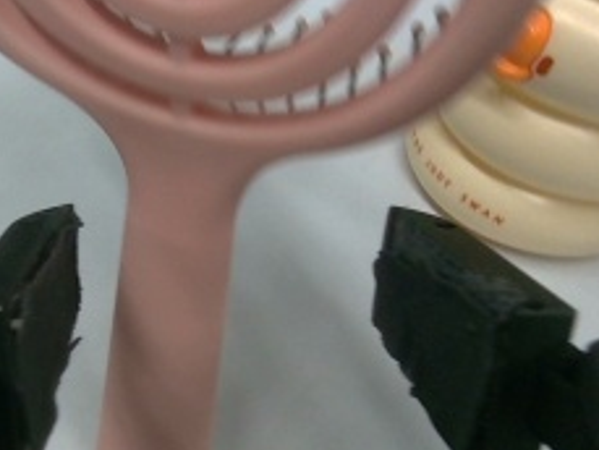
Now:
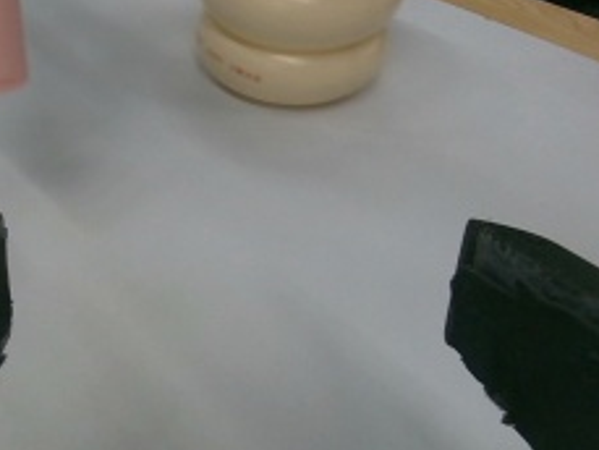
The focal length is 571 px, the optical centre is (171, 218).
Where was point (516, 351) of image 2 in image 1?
on the gripper
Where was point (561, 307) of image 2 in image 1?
on the gripper
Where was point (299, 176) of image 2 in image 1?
hidden
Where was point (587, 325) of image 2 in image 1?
on the gripper
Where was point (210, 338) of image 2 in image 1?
out of view
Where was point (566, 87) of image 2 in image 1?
out of view
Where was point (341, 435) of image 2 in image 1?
out of view
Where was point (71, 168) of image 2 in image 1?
[243, 308]
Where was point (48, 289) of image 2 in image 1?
out of view
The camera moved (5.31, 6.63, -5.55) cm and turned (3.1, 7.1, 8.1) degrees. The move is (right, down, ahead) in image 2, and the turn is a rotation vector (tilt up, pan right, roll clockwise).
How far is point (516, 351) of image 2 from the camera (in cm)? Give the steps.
In image 1: it moves with the camera, so can't triangulate
Estimated depth ≈ 7.9 cm
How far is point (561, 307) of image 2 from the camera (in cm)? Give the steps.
In image 1: it moves with the camera, so can't triangulate
Estimated depth ≈ 7.1 cm
